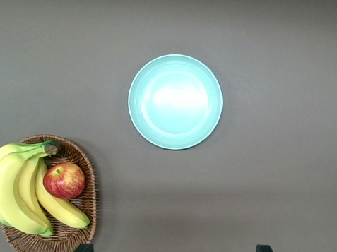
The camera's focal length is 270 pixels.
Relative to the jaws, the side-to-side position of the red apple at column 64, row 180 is 24.1 cm left.
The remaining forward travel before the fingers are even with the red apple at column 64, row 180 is 36.6 cm.
